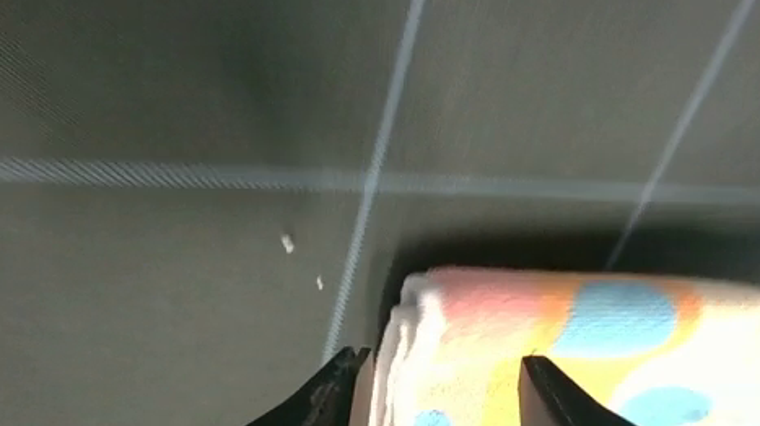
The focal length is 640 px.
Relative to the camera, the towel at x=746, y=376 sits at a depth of 0.239 metres.
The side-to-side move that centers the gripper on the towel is 0.112 metres to the right.
